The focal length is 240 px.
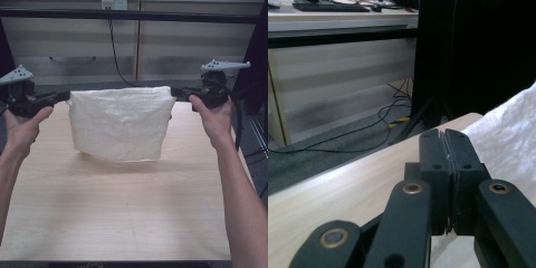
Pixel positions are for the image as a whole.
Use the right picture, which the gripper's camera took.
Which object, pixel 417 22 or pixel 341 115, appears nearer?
pixel 417 22

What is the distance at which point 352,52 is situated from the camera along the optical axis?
1.54 m

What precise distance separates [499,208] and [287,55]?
1467mm

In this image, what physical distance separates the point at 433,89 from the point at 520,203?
152.4cm

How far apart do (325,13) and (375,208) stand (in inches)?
45.20

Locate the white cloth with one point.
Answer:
(529, 134)

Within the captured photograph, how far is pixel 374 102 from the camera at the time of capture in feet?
6.93

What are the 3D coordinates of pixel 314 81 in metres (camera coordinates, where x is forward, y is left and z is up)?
(1.483, 0.519, 0.310)

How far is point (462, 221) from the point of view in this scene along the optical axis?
78 millimetres

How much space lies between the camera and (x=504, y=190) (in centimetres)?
6.8

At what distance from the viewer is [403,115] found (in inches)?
79.89

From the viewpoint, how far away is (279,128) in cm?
150.4

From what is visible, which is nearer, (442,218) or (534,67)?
(442,218)

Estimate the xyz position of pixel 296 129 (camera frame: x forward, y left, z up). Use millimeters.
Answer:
(1686, 709, 26)

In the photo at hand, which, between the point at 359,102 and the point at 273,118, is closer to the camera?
the point at 273,118

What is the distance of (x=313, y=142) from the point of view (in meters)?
1.65

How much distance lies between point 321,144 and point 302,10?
78.9cm

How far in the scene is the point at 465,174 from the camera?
0.251 feet
